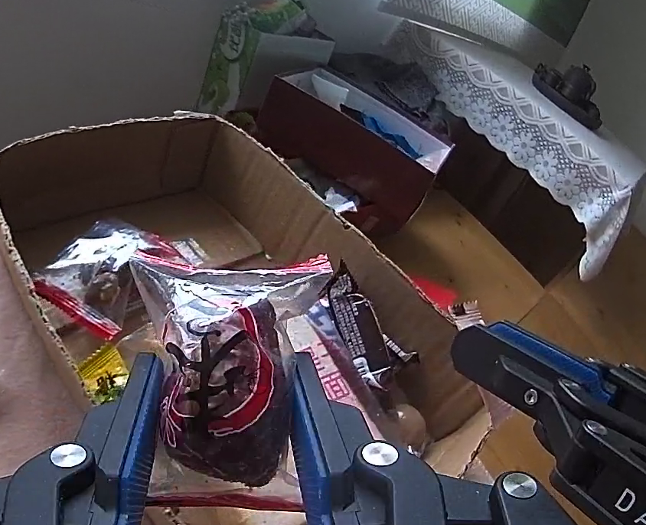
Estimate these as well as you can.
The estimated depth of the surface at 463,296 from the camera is 84.6 cm.
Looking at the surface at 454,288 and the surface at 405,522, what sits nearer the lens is the surface at 405,522.
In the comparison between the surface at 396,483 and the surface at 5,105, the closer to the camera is the surface at 396,483.
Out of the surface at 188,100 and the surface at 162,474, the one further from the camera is the surface at 188,100.
